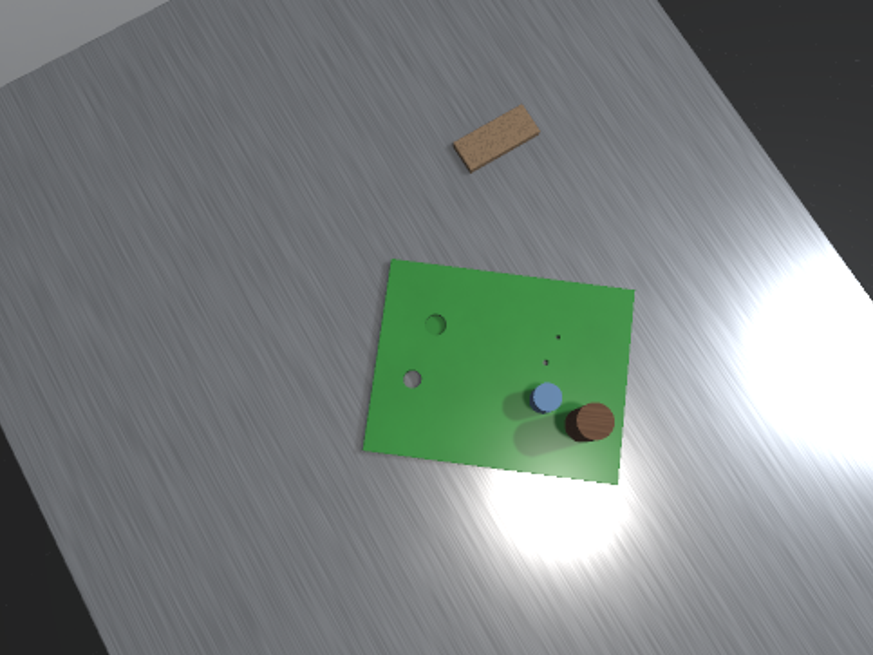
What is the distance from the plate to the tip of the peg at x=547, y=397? about 2.7 cm
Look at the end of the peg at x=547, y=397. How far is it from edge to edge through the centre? about 2.3 cm
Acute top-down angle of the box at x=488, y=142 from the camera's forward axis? about 59 degrees
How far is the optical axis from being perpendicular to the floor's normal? about 78 degrees
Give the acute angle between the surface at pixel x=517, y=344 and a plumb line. about 90 degrees
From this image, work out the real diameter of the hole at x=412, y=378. about 1.6 cm
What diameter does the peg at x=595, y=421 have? about 2.9 cm
